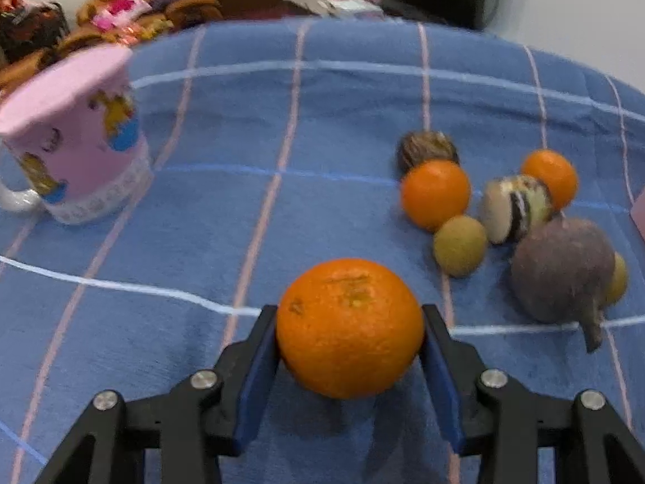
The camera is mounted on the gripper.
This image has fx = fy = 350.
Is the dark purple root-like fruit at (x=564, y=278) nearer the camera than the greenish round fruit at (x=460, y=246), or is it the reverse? The dark purple root-like fruit is the nearer one.
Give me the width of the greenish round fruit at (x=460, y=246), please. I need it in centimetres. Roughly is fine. That'd be about 3 cm.
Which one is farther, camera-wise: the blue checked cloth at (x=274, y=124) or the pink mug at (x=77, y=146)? The blue checked cloth sits farther back.
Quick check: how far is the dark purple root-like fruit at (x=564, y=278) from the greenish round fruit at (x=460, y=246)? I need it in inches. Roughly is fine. 2 in
